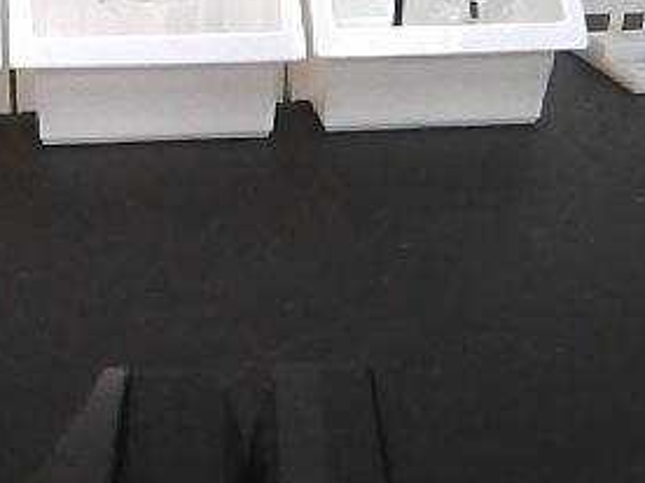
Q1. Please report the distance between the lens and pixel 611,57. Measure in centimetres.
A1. 75.8 cm

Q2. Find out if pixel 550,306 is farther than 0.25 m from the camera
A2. yes

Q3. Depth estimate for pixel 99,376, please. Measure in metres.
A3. 0.432 m

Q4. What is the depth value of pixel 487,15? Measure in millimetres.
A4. 727 mm

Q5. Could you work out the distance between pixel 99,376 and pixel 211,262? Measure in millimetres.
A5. 97 mm

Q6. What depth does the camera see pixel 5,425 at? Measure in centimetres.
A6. 40.3 cm

